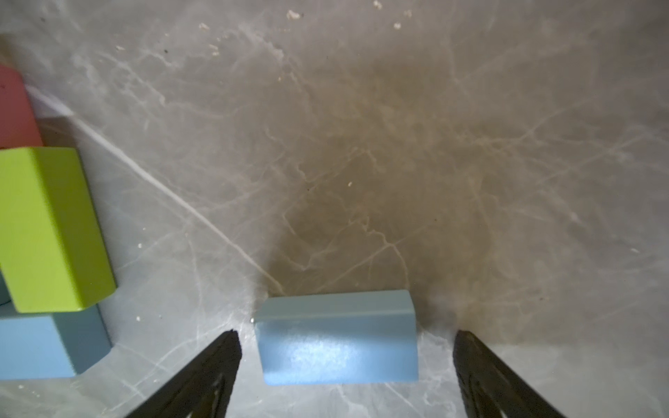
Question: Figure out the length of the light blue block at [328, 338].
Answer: about 0.061 metres

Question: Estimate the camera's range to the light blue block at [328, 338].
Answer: about 0.089 metres

